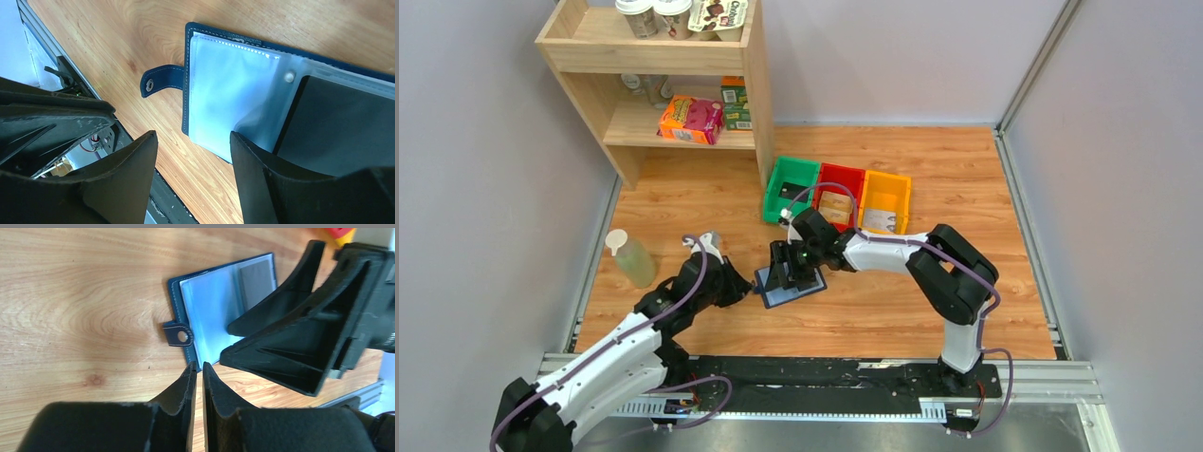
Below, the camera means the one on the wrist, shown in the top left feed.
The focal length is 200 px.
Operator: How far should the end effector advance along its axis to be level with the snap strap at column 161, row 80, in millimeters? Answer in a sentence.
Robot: Moving straight along its axis, the tool tip reaches the level of the snap strap at column 161, row 80 after 43 millimeters.
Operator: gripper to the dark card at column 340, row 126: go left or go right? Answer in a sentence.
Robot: Measured against the claw, the dark card at column 340, row 126 lies right.
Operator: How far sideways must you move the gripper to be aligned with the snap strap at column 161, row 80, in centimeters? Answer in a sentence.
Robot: The left/right displacement of the snap strap at column 161, row 80 relative to the tool tip is 2.3 centimeters to the left.
